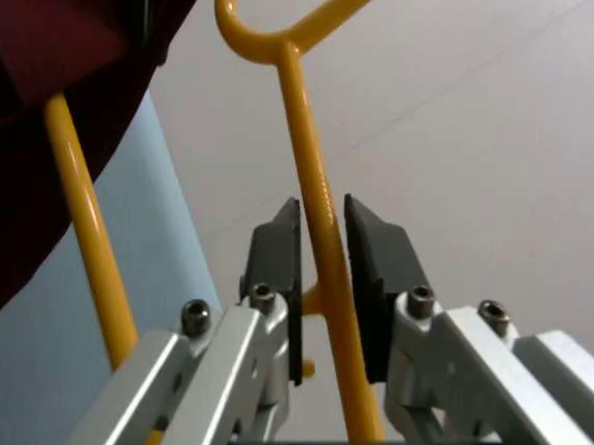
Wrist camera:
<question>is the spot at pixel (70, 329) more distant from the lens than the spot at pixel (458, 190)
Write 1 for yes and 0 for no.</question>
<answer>0</answer>
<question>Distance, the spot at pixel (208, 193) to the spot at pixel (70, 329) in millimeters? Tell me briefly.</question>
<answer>Looks like 337 mm.</answer>
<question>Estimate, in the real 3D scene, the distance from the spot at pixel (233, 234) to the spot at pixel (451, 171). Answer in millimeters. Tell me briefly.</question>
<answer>Just about 505 mm.</answer>
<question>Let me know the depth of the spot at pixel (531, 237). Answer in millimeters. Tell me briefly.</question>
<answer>Roughly 720 mm from the viewpoint.</answer>
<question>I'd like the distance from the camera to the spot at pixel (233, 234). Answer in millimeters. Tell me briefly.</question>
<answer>I'd estimate 743 mm.</answer>
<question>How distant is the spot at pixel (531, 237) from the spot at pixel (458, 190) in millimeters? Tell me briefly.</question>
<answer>Just about 168 mm.</answer>
